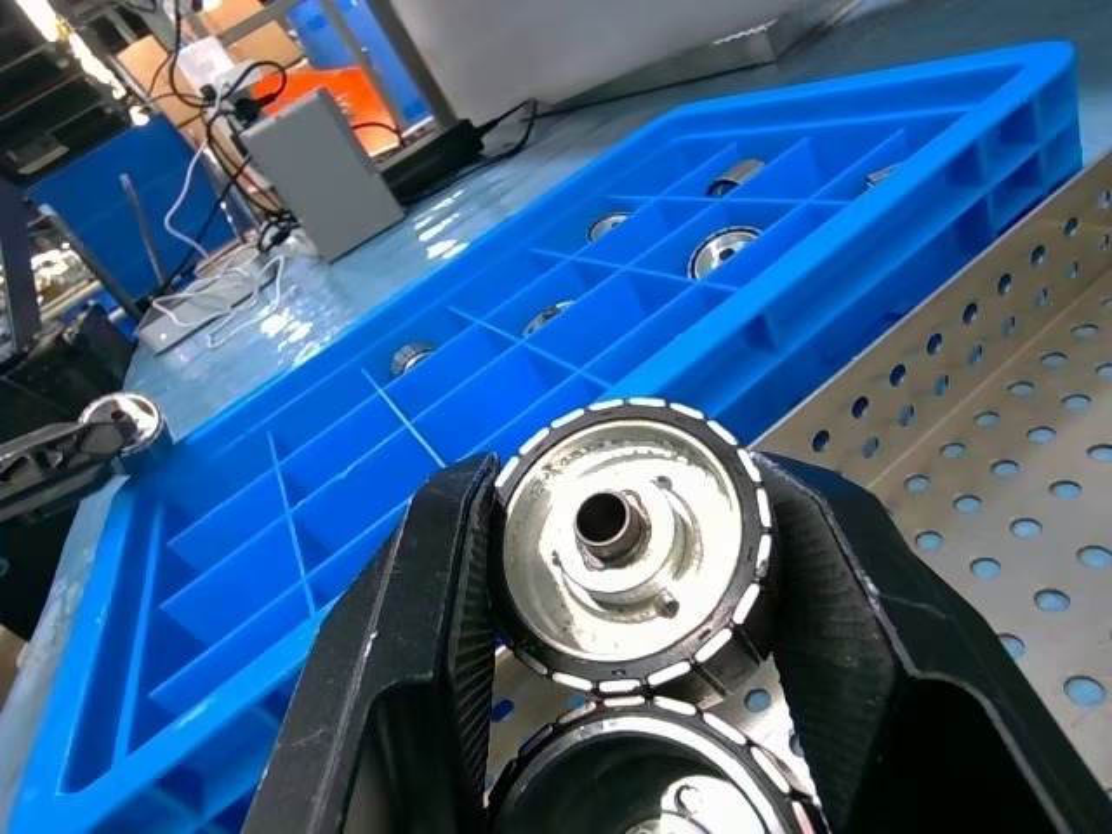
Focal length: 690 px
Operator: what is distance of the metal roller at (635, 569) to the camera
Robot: 8 cm
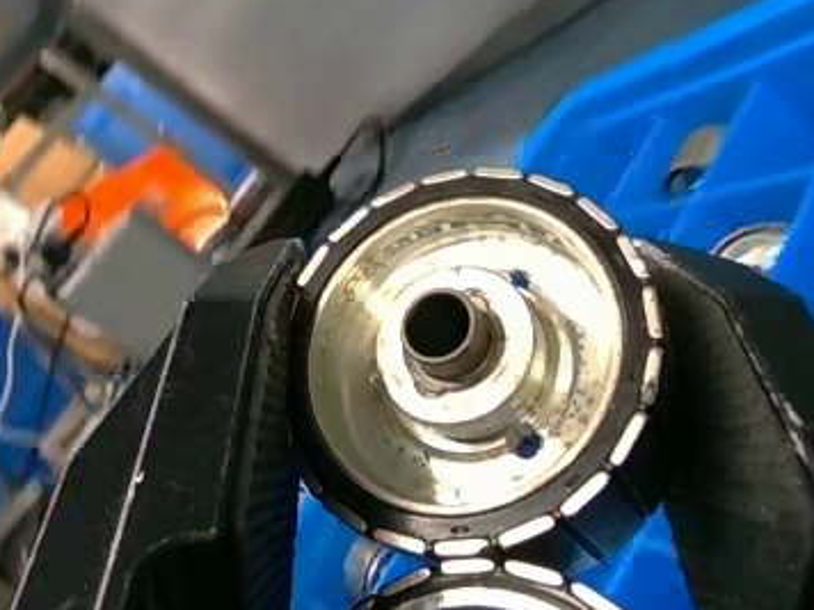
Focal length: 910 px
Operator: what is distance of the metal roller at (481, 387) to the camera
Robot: 8 cm
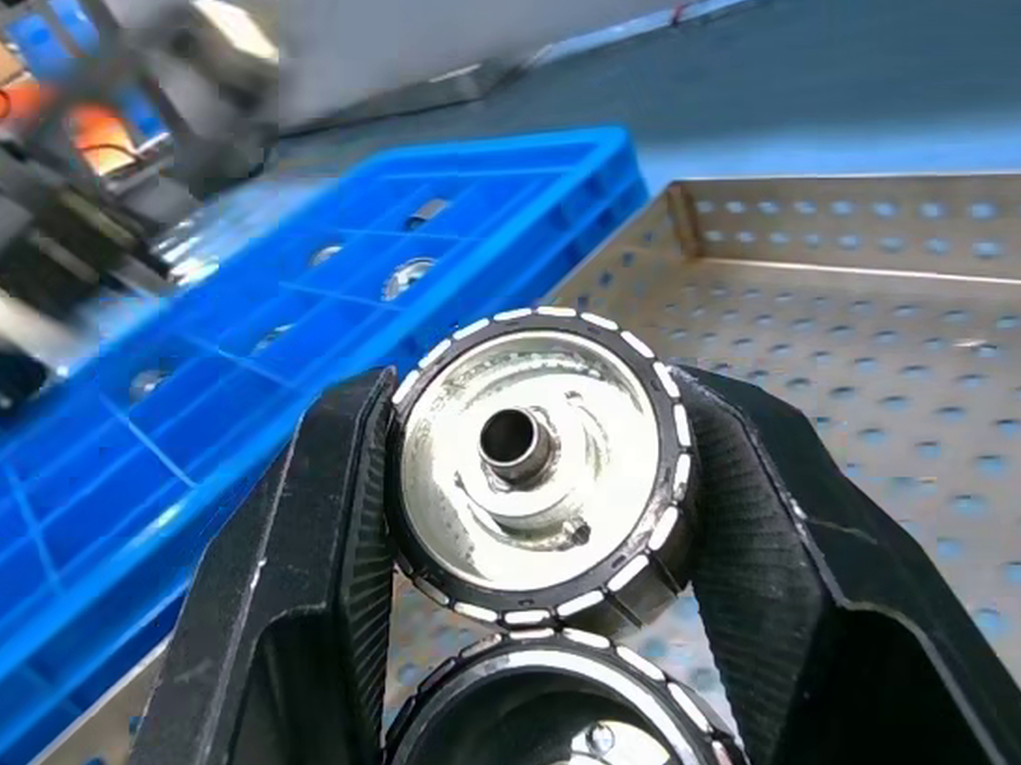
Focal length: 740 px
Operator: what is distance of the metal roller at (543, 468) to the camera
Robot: 8 cm
